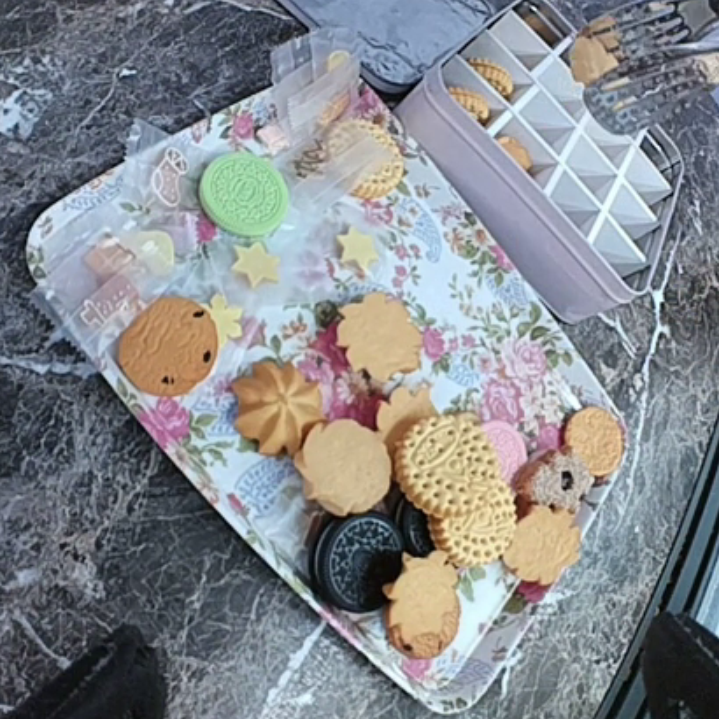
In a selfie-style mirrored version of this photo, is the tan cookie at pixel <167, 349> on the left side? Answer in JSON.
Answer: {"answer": "no"}
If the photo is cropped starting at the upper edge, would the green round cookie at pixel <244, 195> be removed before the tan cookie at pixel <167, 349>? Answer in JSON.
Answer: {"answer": "yes"}
